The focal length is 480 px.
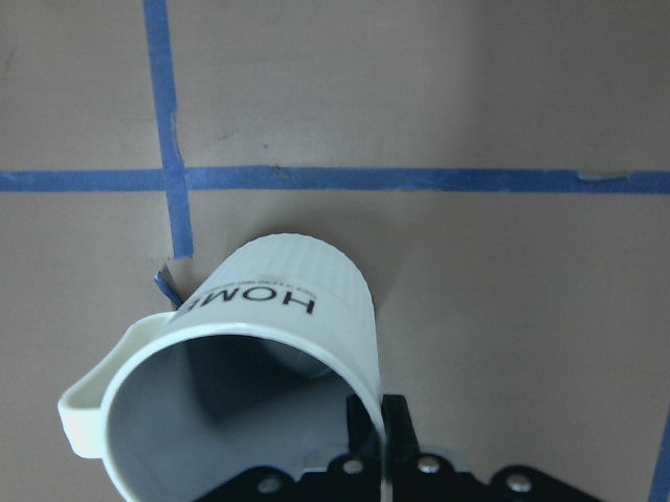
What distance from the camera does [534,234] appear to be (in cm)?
22.0

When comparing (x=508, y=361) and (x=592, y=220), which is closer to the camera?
(x=592, y=220)

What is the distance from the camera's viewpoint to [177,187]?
229mm

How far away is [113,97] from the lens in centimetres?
21.9

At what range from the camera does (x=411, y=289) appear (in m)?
0.233

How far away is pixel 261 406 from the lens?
19.4 centimetres

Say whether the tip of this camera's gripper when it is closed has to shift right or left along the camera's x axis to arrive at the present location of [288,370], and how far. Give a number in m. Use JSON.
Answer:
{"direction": "left", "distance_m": 0.035}

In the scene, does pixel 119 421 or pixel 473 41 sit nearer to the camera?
pixel 119 421

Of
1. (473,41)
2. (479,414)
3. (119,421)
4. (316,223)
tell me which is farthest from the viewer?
(479,414)

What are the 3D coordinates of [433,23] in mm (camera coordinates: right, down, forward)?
(39, -93, 199)

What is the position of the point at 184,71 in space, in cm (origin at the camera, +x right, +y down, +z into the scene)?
(-6.8, -7.9, 21.3)

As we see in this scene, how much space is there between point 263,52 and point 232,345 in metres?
0.128

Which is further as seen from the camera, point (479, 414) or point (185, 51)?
point (479, 414)

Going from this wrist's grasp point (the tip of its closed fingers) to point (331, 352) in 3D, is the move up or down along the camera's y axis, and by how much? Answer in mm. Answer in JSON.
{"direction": "up", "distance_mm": 32}

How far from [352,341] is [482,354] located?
12.4 centimetres

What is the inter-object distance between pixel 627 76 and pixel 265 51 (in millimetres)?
151

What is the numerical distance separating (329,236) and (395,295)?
0.141 ft

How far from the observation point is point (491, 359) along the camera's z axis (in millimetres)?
240

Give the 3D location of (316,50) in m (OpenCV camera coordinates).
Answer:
(-0.010, -0.085, 0.206)

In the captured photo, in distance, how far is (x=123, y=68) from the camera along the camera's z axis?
0.215m

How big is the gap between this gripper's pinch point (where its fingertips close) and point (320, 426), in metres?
0.034

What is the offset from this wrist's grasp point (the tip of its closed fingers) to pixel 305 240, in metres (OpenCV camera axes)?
(-0.026, -0.063, 0.041)

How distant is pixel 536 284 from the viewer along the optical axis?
0.745 feet

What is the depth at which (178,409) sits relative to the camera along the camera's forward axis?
0.541 feet

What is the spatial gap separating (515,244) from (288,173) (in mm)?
109

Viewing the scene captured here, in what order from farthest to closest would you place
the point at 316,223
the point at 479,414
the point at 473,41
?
the point at 479,414 → the point at 316,223 → the point at 473,41

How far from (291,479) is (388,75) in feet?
0.535
